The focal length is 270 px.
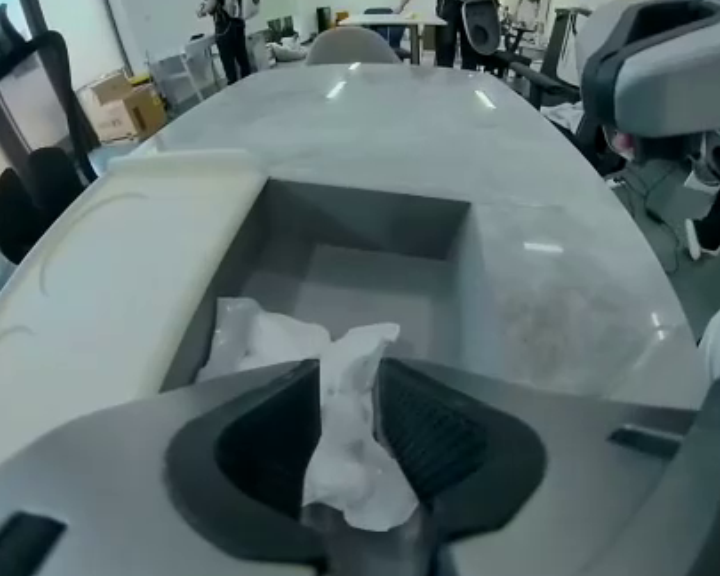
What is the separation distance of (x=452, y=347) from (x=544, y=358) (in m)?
0.060

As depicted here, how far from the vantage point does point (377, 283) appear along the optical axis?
174 mm

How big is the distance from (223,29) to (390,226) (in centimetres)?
282.3

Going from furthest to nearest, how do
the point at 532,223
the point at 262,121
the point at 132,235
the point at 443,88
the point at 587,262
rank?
the point at 443,88, the point at 262,121, the point at 532,223, the point at 587,262, the point at 132,235

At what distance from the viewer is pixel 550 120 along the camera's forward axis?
0.830 m

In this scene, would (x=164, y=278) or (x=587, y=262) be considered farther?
(x=587, y=262)

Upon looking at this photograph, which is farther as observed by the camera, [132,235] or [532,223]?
[532,223]

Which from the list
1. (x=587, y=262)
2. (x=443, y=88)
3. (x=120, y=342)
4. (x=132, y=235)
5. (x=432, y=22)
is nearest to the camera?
(x=120, y=342)

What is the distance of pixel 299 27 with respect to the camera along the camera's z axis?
3.913 metres

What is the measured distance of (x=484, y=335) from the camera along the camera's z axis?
4.90 inches

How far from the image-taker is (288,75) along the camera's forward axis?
0.486m

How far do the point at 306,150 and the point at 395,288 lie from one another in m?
0.213

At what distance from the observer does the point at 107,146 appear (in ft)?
6.300

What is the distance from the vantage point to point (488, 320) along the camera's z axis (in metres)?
0.121

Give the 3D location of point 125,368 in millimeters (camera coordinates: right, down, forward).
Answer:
(-83, 33, 78)

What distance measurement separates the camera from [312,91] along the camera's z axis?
40.6 cm

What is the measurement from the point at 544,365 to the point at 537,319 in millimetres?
31

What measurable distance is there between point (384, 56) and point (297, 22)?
582.9 cm

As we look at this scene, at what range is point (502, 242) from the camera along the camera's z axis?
0.197 metres

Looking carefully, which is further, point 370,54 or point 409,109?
point 370,54

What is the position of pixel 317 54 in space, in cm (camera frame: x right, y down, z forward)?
(-13.7, -76.2, 66.4)

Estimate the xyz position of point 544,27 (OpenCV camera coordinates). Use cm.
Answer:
(243.7, -311.1, 199.4)

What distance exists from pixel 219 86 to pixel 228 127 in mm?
3670
